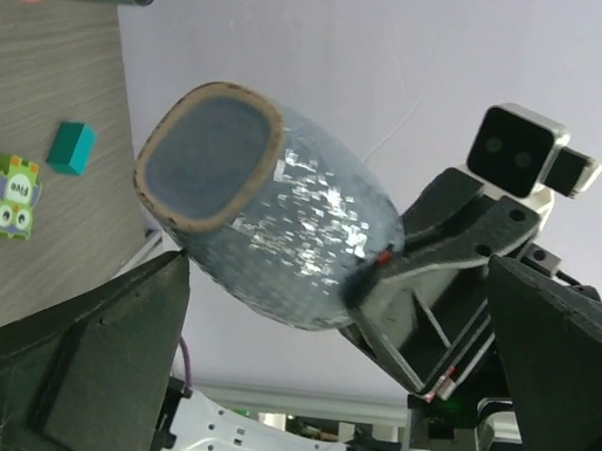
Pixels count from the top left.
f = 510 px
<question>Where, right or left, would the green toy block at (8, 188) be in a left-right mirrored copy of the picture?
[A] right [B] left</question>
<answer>A</answer>
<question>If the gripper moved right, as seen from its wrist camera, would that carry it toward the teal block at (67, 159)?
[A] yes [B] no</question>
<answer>B</answer>
